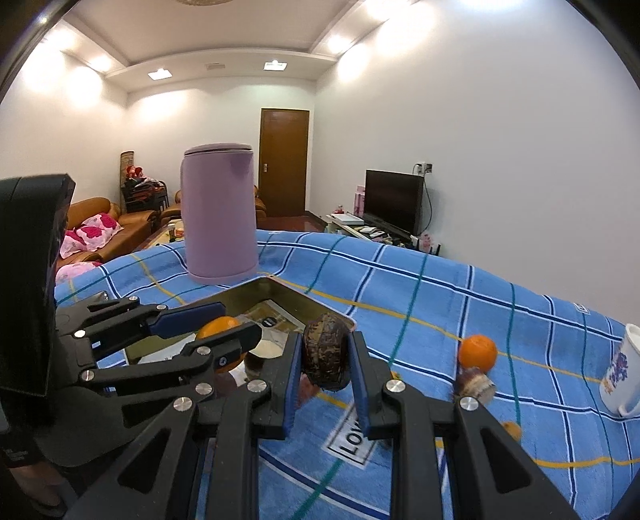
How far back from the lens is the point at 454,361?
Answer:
The depth is 23.9 cm.
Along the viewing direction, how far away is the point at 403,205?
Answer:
Its depth is about 175.8 cm.
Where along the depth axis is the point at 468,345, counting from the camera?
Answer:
Somewhere near 22.8 cm.
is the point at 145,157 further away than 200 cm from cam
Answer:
Yes.
